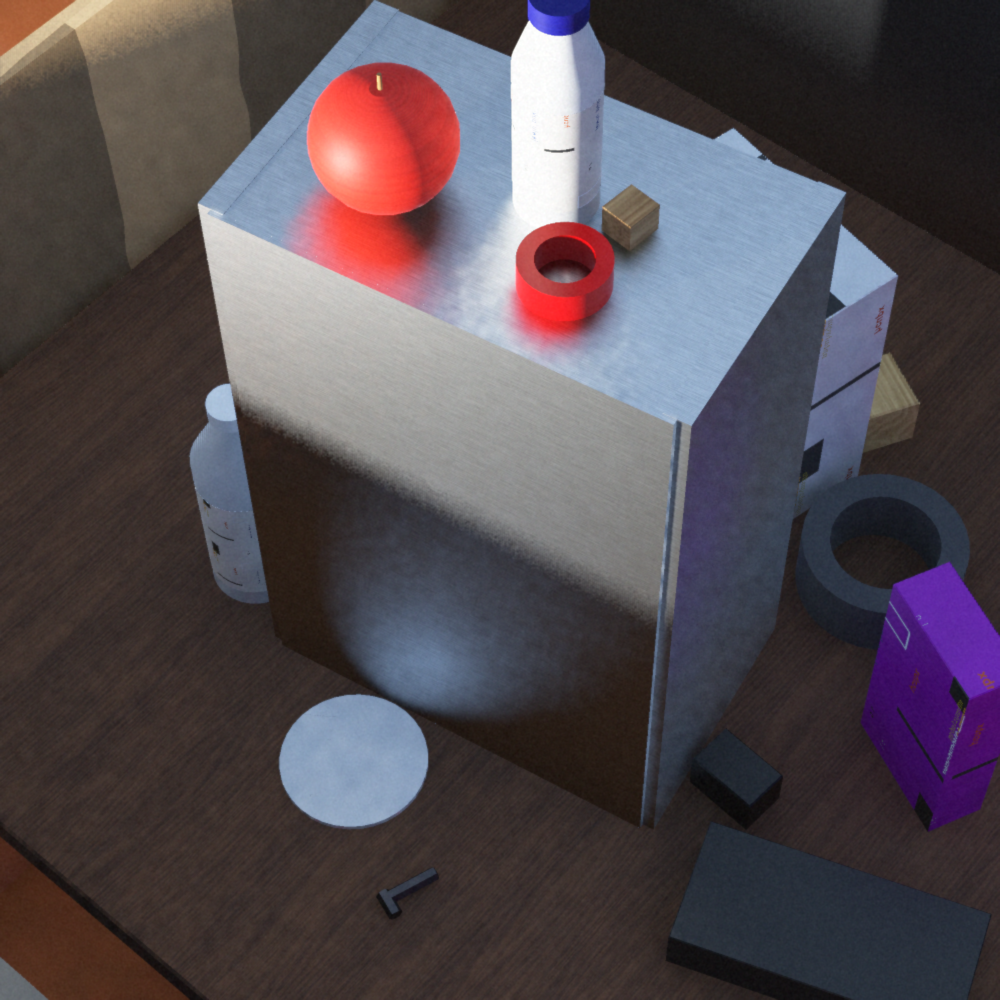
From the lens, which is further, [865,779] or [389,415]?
[865,779]

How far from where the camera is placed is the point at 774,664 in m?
1.585

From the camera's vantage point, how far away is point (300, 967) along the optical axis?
146.4 cm

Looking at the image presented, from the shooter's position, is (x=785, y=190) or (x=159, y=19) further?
(x=159, y=19)

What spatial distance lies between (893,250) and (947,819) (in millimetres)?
494

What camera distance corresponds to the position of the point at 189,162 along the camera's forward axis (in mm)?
1799

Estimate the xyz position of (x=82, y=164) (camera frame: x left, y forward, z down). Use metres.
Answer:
(0.306, 1.693, -0.246)

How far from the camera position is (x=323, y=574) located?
148.2cm

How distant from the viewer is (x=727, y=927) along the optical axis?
1.435 meters

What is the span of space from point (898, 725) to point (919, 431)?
11.29 inches

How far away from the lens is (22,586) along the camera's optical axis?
5.344ft

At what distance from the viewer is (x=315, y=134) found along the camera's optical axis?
1.190 m

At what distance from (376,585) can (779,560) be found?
26.7 cm

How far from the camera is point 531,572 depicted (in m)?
1.336

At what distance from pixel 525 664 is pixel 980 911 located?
1.061ft

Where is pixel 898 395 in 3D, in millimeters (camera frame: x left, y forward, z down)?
(-286, 1659, -75)

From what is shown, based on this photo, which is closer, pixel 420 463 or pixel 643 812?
pixel 420 463
